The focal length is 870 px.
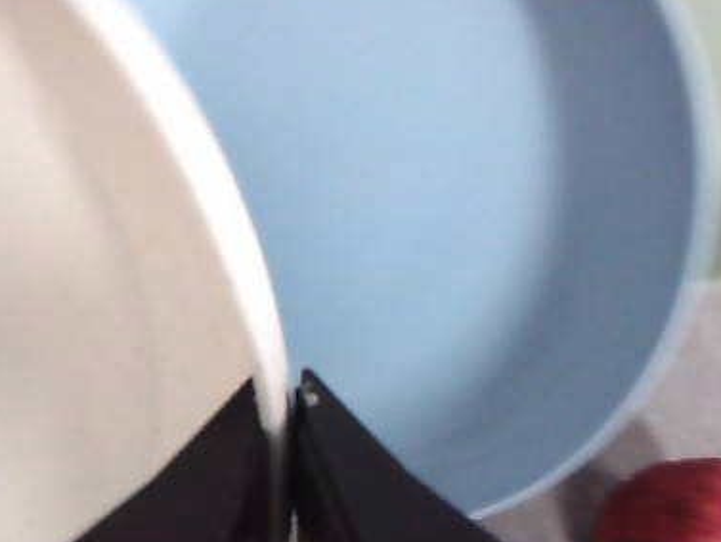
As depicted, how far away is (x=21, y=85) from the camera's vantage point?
0.462 feet

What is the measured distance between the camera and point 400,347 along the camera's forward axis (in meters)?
0.257

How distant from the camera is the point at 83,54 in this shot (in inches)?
5.29

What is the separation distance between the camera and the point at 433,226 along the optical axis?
0.249 m

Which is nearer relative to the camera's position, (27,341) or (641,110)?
(27,341)

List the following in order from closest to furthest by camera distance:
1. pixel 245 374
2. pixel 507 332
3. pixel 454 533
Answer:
pixel 454 533 → pixel 245 374 → pixel 507 332

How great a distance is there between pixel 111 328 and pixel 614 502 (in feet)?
0.952

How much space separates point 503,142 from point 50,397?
13.5 cm

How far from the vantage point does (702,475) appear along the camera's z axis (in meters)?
0.368

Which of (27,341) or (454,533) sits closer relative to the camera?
(454,533)

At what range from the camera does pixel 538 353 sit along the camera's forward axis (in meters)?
0.237

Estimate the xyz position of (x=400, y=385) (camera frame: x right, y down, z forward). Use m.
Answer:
(0.011, 0.033, 0.257)

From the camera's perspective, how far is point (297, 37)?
0.251 meters

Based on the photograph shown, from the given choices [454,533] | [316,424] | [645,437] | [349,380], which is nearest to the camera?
[454,533]

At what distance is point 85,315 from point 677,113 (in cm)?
13.9

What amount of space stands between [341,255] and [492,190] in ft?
0.164

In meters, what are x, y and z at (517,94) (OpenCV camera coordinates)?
(0.041, -0.046, 0.231)

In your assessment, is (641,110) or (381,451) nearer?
(381,451)

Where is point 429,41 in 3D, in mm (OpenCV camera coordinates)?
(19, -63, 238)

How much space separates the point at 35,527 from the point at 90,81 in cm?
9.2

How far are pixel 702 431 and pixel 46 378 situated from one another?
34.3 centimetres

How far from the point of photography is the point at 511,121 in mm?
234

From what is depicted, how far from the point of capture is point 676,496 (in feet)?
1.198
